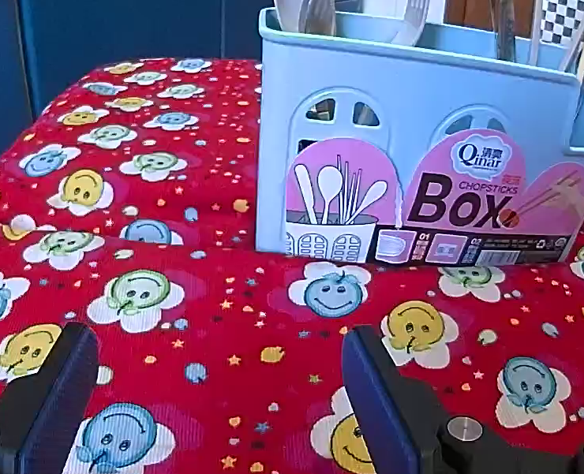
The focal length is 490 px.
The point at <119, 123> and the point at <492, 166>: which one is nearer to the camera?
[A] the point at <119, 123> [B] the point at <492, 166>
[B] the point at <492, 166>
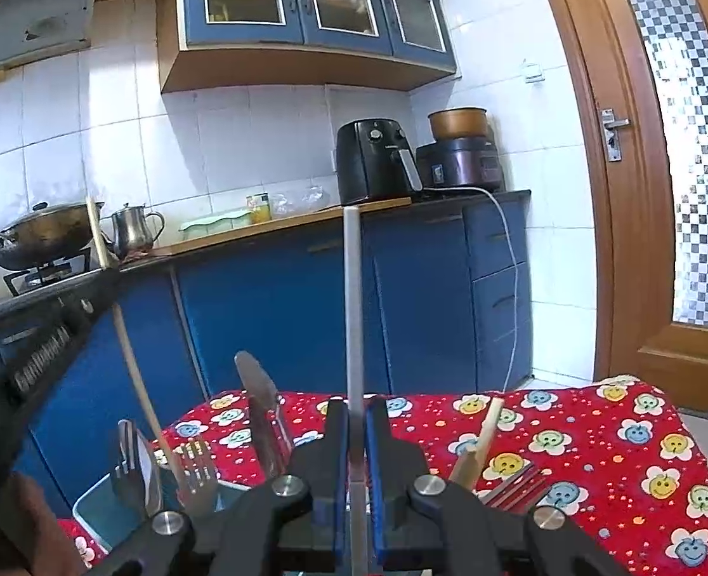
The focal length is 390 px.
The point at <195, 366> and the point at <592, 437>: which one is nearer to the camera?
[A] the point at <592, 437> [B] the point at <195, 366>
[A] the point at <592, 437>
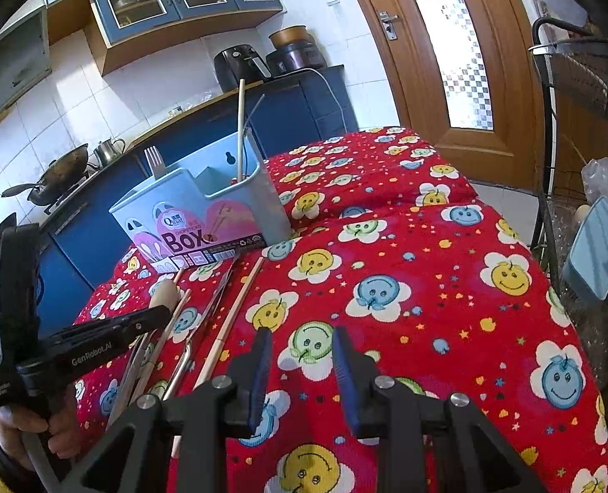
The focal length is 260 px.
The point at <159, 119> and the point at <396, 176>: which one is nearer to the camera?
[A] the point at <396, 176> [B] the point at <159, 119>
[A] the point at <396, 176>
